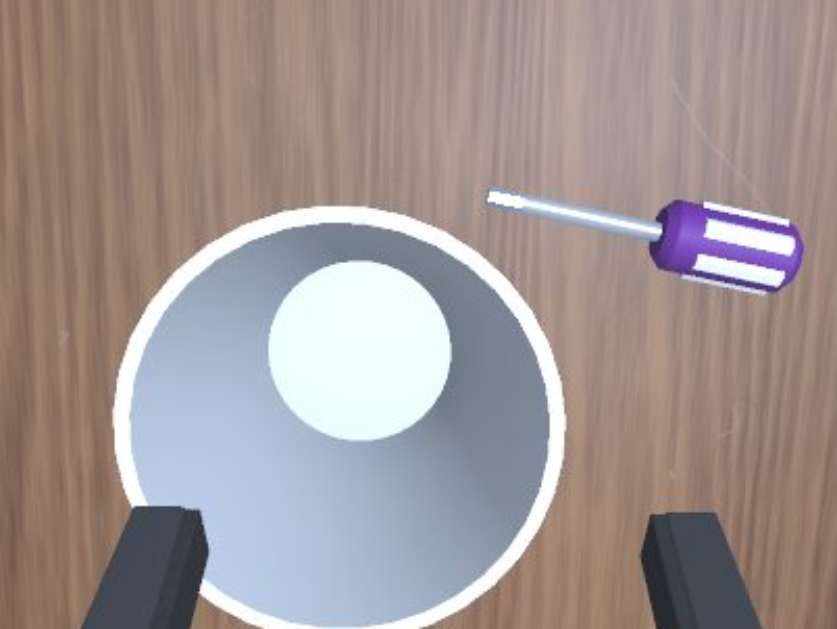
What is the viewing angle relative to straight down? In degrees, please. 7°.
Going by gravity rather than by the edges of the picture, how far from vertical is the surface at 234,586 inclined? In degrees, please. 9°.
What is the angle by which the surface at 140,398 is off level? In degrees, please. 81°.
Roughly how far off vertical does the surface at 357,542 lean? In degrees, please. 7°.
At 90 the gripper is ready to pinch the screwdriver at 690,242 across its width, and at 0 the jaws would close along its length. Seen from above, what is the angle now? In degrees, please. 11°.
